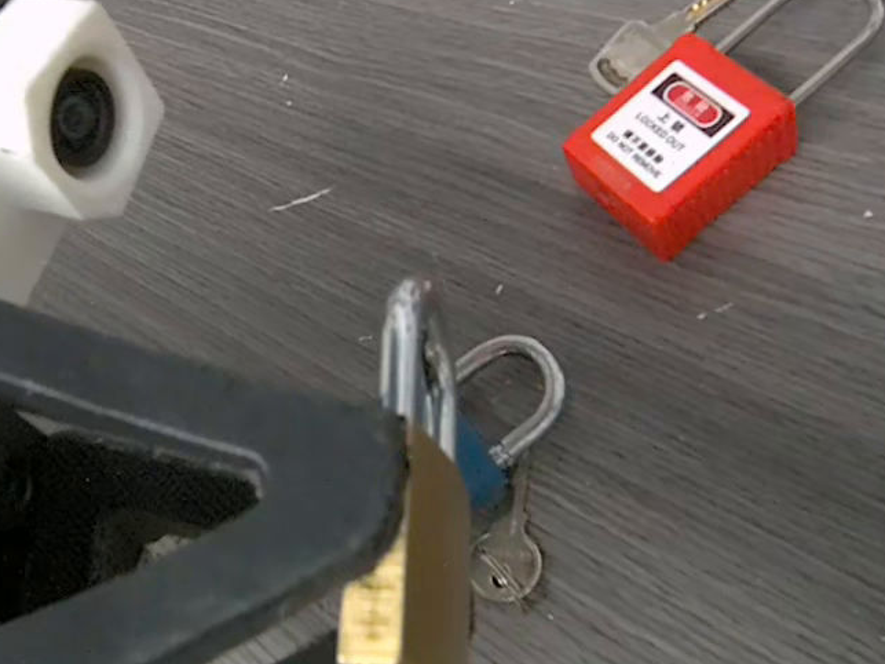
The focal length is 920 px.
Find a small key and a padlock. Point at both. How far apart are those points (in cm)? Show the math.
Small key: at (509, 557), depth: about 23.2 cm
Padlock: at (675, 149), depth: about 24.1 cm
Gap across the image: about 10.7 cm
Depth gap = 24.1 - 23.2 = 0.9 cm
Distance = sqrt(gap across the image^2 + depth gap^2) = sqrt(10.7^2 + 0.9^2) = 10.7 cm
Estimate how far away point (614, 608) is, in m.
0.217
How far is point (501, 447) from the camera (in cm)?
23.7
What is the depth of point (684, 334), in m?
0.238
